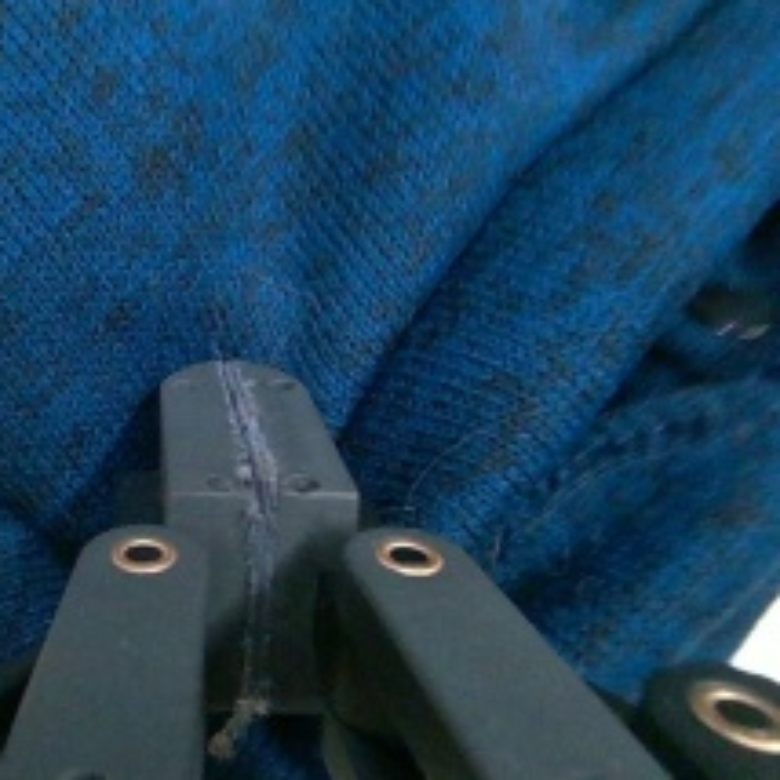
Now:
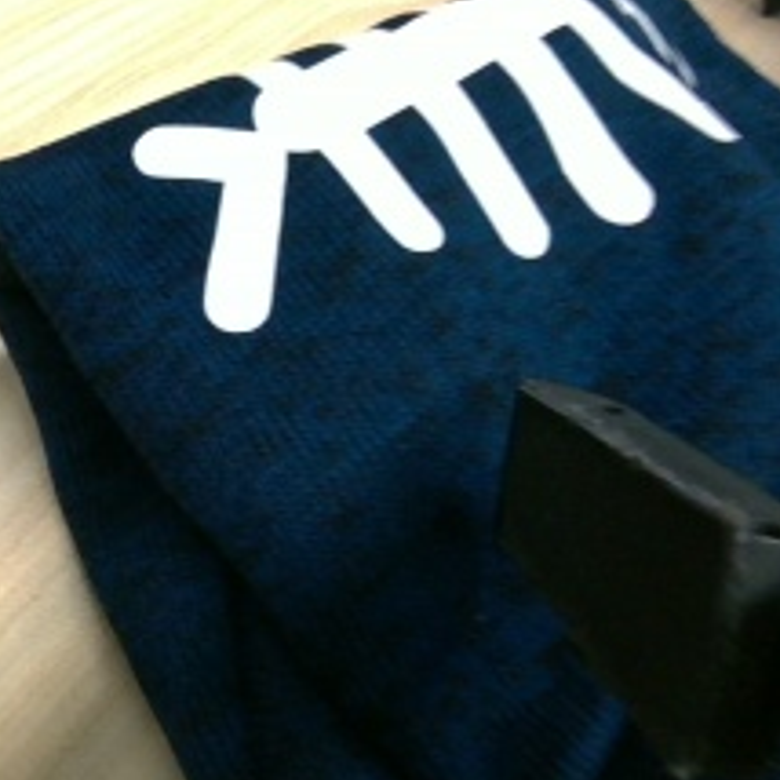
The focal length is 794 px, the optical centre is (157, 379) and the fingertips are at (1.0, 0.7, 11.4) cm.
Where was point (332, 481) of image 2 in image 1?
out of view
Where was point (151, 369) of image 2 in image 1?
out of view
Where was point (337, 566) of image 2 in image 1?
[5, 380]
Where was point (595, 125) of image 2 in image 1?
out of view
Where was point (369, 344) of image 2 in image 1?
[26, 116]
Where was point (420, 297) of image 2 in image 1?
[83, 51]
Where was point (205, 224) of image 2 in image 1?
out of view
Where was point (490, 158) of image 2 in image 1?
out of view
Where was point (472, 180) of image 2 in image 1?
out of view
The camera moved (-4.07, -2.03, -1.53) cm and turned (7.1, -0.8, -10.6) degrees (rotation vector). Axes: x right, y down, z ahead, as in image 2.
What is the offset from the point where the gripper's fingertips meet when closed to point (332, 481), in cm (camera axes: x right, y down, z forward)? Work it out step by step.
Same point in image 1: out of view, so can't triangulate
Depth by eye ~ 11.5 cm
Right of the camera = (x - centre x) * depth / focal length = (332 - 157) * 11.5 / 794 = 2.5 cm
Down from the camera = (y - centre y) * depth / focal length = (481 - 379) * 11.5 / 794 = 1.5 cm
Offset = (right, down, depth) - fingertips = (2.5, 1.5, 11.5) - (1.0, 0.7, 11.4) = (1.5, 0.8, 0.1) cm
Between the fingers? yes
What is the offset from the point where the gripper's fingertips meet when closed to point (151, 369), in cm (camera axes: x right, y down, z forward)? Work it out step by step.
Same point in image 1: out of view, so can't triangulate
Depth by eye ~ 12.0 cm
Right of the camera = (x - centre x) * depth / focal length = (151 - 157) * 12.0 / 794 = -0.1 cm
Down from the camera = (y - centre y) * depth / focal length = (369 - 379) * 12.0 / 794 = -0.2 cm
Offset = (right, down, depth) - fingertips = (-0.1, -0.2, 12.0) - (1.0, 0.7, 11.4) = (-1.1, -0.9, 0.6) cm
Between the fingers? maybe
